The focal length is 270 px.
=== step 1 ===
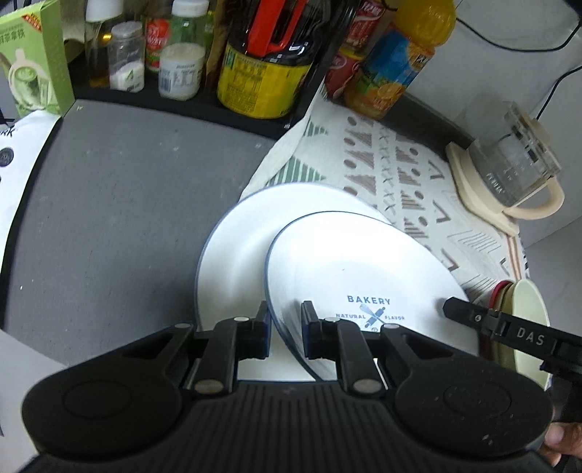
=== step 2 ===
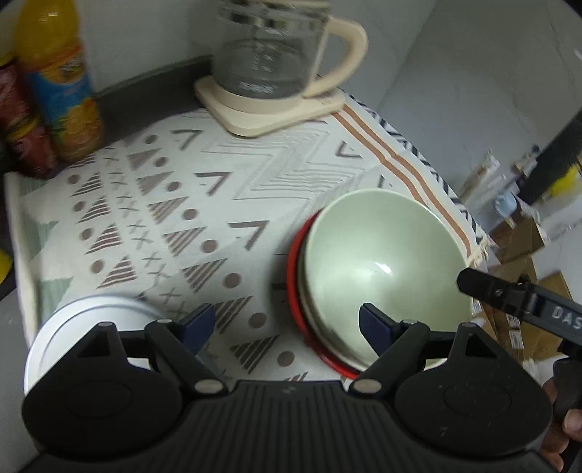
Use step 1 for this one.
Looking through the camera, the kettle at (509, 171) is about 13 inches away.
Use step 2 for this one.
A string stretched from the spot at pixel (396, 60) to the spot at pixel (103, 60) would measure 37 inches.
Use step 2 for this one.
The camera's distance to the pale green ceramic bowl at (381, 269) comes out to 11 inches.
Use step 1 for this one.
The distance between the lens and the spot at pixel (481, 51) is 12 inches.
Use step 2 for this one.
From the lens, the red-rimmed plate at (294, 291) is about 8 inches away.
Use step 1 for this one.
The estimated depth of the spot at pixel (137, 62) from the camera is 9 inches.
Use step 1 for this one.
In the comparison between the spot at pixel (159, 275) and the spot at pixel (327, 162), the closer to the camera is the spot at pixel (159, 275).
